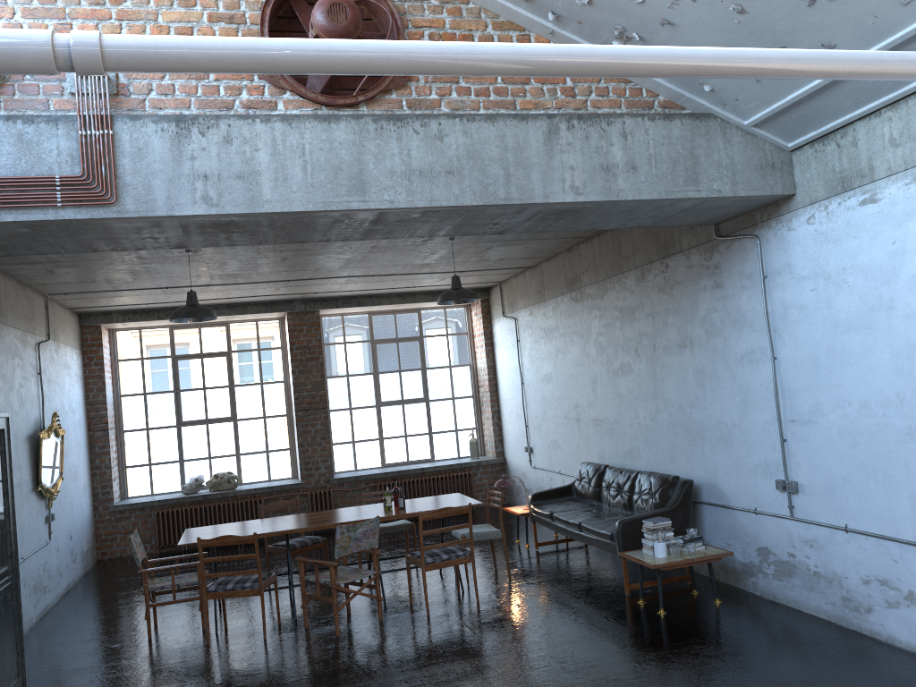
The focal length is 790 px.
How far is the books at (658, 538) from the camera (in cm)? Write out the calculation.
Endpoints: (643, 538), (674, 536)
Real size ≈ 28.9 cm
Size in pixels = √((674 - 643)² + (538 - 536)²) = 31 px
Depth = focal length · real size / size in pixels = 790 · 28.9 / 31 = 736.5 cm
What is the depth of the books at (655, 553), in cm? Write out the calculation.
Endpoints: (642, 553), (668, 552)
Real size ≈ 24.0 cm
Size in pixels = √((668 - 642)² + (553 - 552)²) = 26 px
Depth = focal length · real size / size in pixels = 790 · 24.0 / 26 = 729.2 cm
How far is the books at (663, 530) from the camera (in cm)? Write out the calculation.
Endpoints: (642, 532), (674, 530)
Real size ≈ 30.2 cm
Size in pixels = √((674 - 642)² + (532 - 530)²) = 32 px
Depth = focal length · real size / size in pixels = 790 · 30.2 / 32 = 745.6 cm
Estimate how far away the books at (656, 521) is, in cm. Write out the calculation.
Endpoints: (642, 523), (670, 520)
Real size ≈ 26.6 cm
Size in pixels = √((670 - 642)² + (523 - 520)²) = 28 px
Depth = focal length · real size / size in pixels = 790 · 26.6 / 28 = 750.5 cm
